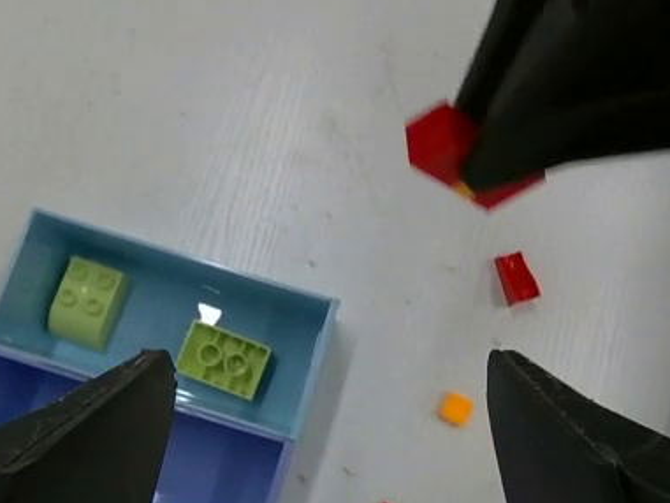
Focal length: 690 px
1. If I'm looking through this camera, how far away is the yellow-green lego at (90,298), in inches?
Around 15.4 in
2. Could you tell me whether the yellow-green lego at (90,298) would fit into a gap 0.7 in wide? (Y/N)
N
